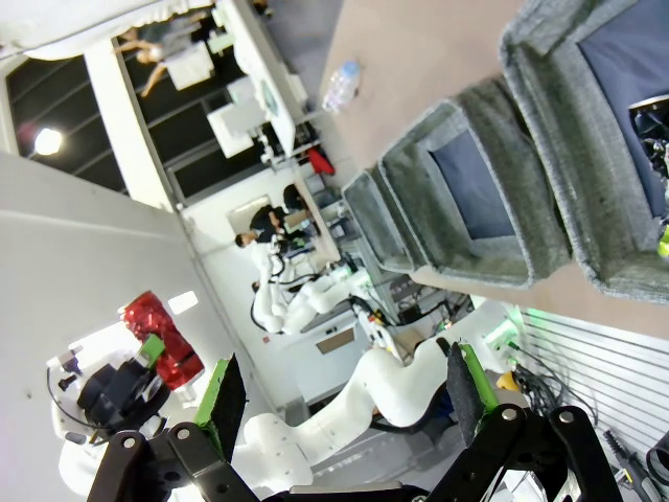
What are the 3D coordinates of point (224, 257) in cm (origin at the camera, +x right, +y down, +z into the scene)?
(-165.8, -7.5, 584.8)

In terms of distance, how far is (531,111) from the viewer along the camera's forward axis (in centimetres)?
25.9

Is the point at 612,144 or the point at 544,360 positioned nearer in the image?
the point at 612,144

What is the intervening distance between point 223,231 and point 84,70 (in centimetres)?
363.2

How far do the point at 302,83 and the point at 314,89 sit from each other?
271 millimetres

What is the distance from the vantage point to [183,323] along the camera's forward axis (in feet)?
13.464

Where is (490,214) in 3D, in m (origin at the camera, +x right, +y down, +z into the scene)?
(0.230, -0.068, 0.513)

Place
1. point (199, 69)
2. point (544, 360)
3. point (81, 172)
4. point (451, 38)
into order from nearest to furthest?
point (451, 38), point (544, 360), point (199, 69), point (81, 172)

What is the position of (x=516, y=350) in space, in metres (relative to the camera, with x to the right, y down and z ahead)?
(0.453, 0.214, 0.837)

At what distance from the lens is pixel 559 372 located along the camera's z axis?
731mm

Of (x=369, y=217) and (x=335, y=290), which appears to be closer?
(x=369, y=217)

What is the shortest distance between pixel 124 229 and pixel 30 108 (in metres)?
3.554

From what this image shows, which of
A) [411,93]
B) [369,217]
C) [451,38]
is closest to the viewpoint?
[451,38]

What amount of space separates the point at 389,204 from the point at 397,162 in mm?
97

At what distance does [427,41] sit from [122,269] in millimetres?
3419

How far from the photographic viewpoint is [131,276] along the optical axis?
328.3 centimetres

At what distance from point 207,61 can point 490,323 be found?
4.669m

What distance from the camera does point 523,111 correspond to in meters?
0.261

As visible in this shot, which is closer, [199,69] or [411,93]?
[411,93]

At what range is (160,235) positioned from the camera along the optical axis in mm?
4658

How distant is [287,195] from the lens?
262.2 centimetres

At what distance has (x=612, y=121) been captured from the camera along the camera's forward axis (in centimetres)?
23.8

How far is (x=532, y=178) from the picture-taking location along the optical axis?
1.144 feet
